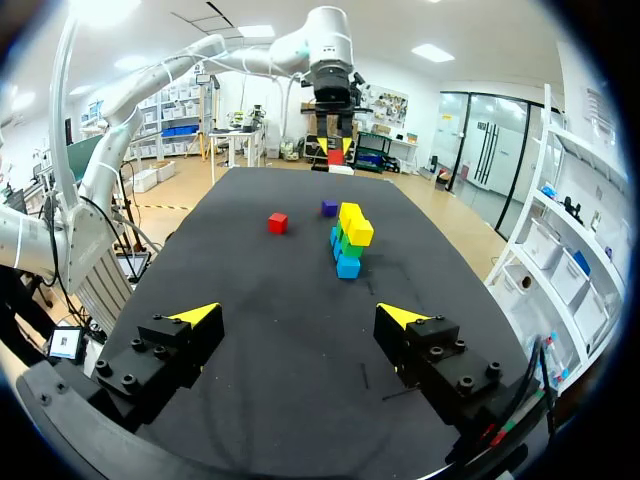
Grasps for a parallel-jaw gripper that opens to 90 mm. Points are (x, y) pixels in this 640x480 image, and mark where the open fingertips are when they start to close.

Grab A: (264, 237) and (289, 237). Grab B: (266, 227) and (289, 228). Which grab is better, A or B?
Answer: B

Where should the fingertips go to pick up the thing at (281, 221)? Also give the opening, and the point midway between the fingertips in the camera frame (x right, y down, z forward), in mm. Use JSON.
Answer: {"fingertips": [[267, 223], [289, 229]], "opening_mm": 52, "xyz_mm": [-60, -14, 441]}

